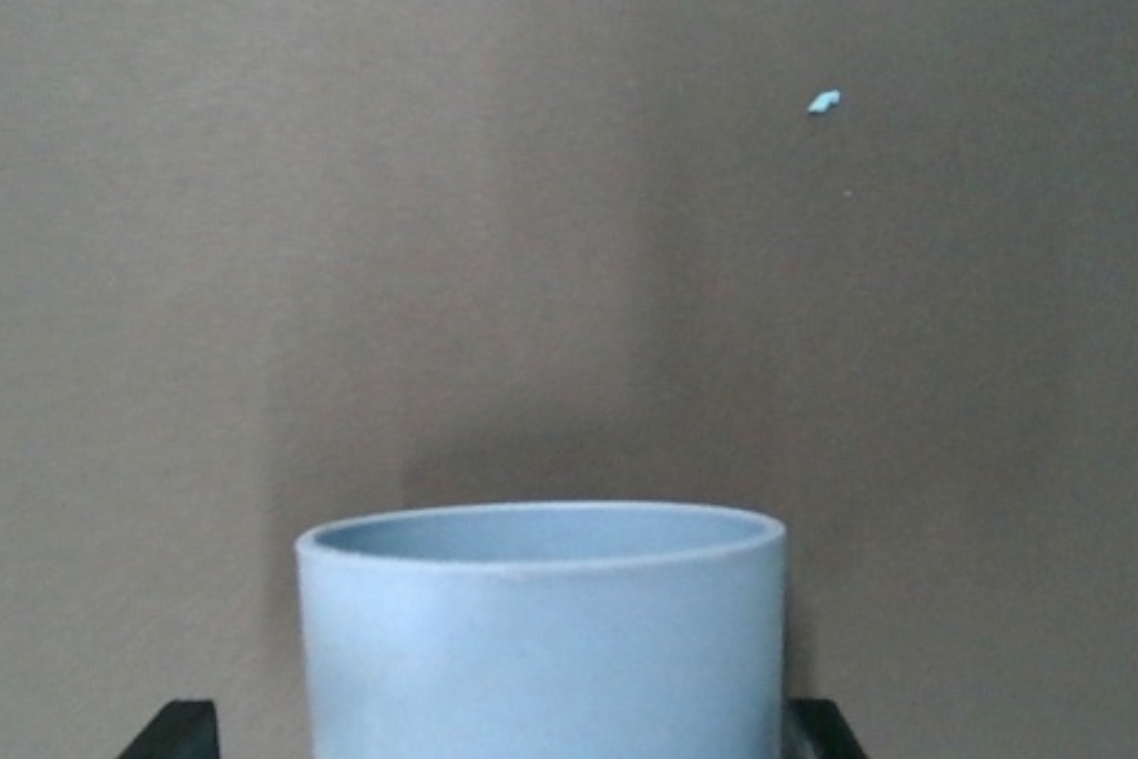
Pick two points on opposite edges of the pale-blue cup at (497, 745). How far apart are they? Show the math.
True span ≈ 6.9 cm
Edges: (315, 745), (775, 745)
Span in the image = 775 - 315 = 460 px
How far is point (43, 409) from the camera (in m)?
0.197
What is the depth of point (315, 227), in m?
0.203
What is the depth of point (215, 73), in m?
0.207
